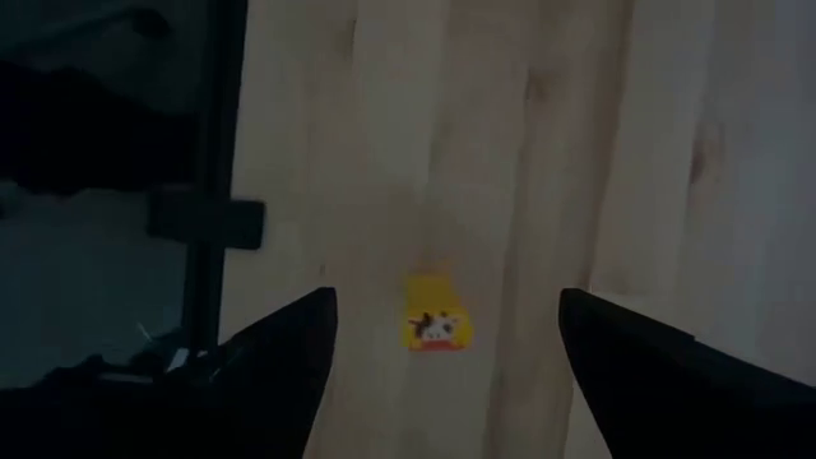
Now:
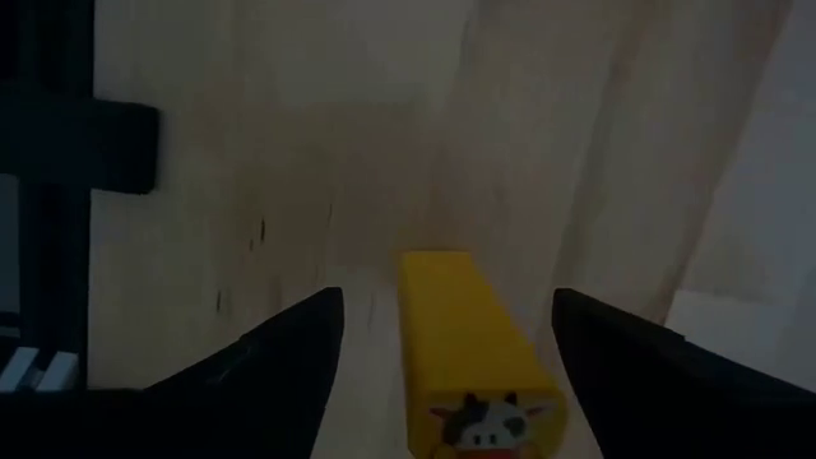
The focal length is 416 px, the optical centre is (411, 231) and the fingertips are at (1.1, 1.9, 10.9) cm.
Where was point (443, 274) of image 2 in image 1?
[424, 282]
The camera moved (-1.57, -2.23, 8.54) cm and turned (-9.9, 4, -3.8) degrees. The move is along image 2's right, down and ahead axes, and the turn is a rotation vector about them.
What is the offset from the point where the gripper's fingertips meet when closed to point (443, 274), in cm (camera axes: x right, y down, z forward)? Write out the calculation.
Match in image 1: (424, 282)
Lens distortion: small
Corrected for the turn = (424, 282) rotated by (9.9, -4, 3.8) degrees = (394, 210)
Shift in y = 210 − 274 = -64 px
Pixels from centre = 210 − 231 = -21 px
Depth = (focal length × move down − pixels from centre × move ahead) / shift = (416 × (-2.23) − (-21) × 8.54) / (-64) = (-927.68 − (-179.34)) / (-64) = -748.34 / (-64) = 11.7 cm
Right of the camera = (x − centre x) × depth / focal length = (443 − 411) × 11.7 / 416 = 0.9 cm
Down from the camera = (y − centre y) × depth / focal length = (274 − 231) × 11.7 / 416 = 1.2 cm
Offset = (right, down, depth) − fingertips = (0.9, 1.2, 11.7) − (1.1, 1.9, 10.9) = (-0.2, -0.7, 0.8) cm
Between the fingers? maybe
